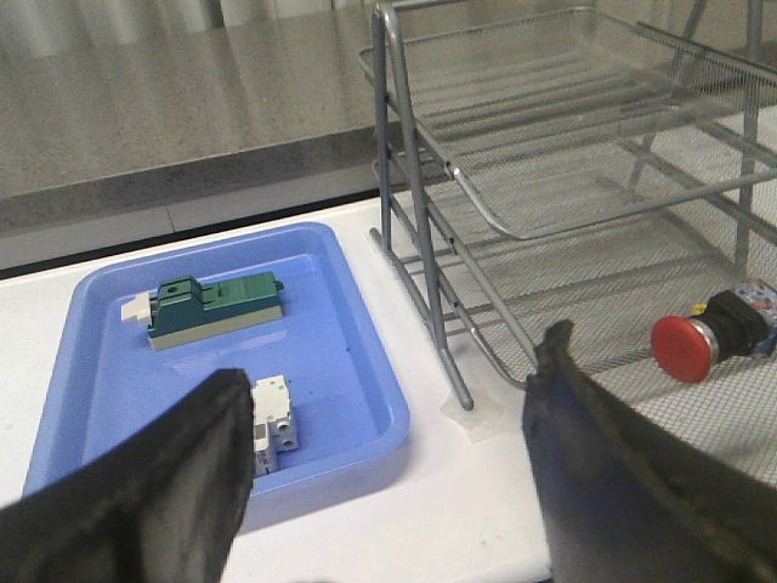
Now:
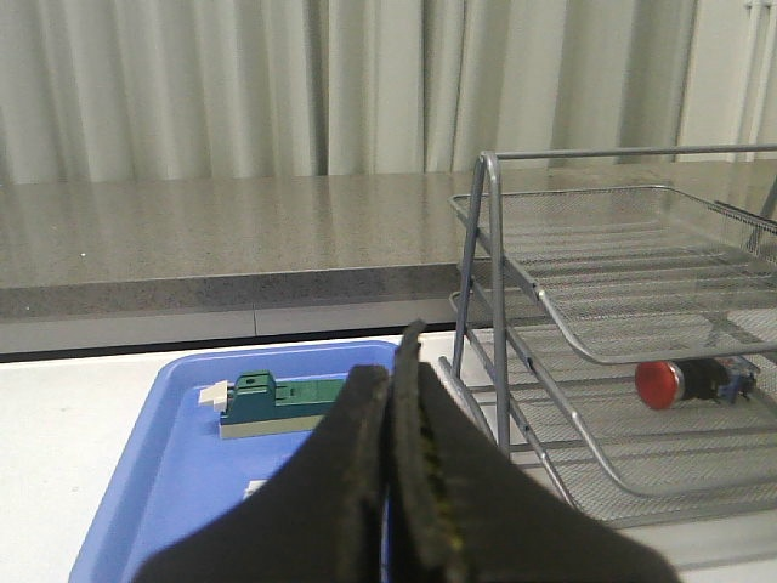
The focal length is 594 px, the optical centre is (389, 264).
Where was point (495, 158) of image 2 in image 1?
[393, 11]
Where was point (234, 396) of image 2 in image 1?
[158, 308]
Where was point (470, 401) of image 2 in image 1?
[402, 273]
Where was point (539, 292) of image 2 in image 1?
[454, 170]
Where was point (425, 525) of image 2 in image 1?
on the gripper
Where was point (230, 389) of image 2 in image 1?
[152, 300]
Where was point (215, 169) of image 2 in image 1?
[94, 37]
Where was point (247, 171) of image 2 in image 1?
[131, 34]
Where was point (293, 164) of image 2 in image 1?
[182, 20]
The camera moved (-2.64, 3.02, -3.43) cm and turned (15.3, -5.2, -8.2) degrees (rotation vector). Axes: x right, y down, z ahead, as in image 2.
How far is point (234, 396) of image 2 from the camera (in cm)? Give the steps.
Match in image 1: (158, 308)
Lens distortion: small
With the camera's turn undone = (158, 308) rotated by (-15.3, 5.2, 8.2) degrees = (193, 439)
Disparity in y = 439 − 396 = 43 px
Pixels from centre = 439 − 264 = 175 px
Depth = (focal length × move down − pixels from centre × move ahead) / disparity = (594 × 3.02 − 175 × (-3.43)) / 43 = (1793.88 − (-600.25)) / 43 = 2394.13 / 43 = 55.7 cm
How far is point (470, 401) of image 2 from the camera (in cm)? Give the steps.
Match in image 1: (402, 273)
Lens distortion: small
With the camera's turn undone = (402, 273) rotated by (-15.3, 5.2, 8.2) degrees = (445, 442)
Disparity in y = 442 − 401 = 41 px
Pixels from centre = 442 − 264 = 178 px
Depth = (focal length × move down − pixels from centre × move ahead) / disparity = (594 × 3.02 − 178 × (-3.43)) / 41 = (1793.88 − (-610.54)) / 41 = 2404.42 / 41 = 58.6 cm
